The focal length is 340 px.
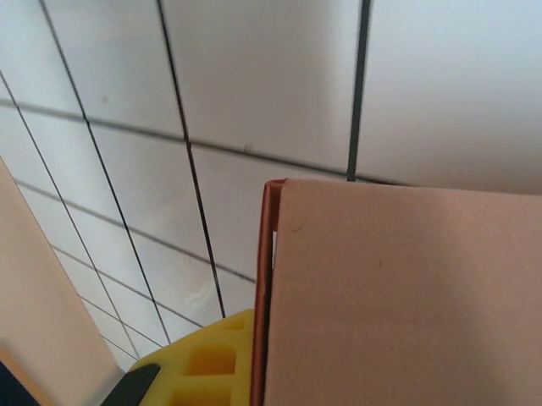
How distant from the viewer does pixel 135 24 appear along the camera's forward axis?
6.81 inches

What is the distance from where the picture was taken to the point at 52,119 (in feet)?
0.881

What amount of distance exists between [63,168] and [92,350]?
44.1 centimetres

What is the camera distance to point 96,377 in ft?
2.046

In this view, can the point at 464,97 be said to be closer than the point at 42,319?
Yes

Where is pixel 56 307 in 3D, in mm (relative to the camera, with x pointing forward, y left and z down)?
(518, 333, 160)

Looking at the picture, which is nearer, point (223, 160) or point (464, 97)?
point (464, 97)

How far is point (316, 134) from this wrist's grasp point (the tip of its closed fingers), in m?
0.090

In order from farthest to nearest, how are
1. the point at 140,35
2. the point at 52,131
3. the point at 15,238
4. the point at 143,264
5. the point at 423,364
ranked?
the point at 15,238
the point at 143,264
the point at 52,131
the point at 140,35
the point at 423,364

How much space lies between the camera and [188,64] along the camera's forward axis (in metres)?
0.168

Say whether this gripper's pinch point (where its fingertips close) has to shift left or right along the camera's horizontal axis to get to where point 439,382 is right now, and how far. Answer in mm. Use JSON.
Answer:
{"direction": "right", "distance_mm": 18}

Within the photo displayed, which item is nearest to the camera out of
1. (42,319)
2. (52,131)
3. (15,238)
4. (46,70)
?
(46,70)

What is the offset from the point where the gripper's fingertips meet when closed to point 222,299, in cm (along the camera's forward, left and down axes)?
(18.2, 4.0, 4.4)

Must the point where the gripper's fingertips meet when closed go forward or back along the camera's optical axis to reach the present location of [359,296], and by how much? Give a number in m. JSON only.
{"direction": "back", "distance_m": 0.049}

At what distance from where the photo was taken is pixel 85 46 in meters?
0.202

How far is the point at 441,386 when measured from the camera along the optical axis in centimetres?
3.8

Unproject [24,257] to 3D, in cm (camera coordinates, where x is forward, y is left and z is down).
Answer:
(45.9, 33.8, 7.3)

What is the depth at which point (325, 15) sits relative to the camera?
0.404 ft

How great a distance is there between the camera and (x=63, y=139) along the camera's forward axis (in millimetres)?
277

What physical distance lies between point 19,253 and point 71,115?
308mm

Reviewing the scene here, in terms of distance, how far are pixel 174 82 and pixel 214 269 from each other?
0.457 feet

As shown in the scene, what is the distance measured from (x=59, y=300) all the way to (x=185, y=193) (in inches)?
16.99

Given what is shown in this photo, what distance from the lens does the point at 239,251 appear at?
0.749 feet

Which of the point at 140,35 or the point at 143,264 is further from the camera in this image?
the point at 143,264

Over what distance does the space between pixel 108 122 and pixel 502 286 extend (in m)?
0.244

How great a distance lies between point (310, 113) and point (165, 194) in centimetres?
13.4

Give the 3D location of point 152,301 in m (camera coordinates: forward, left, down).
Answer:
(0.359, 0.126, 0.104)
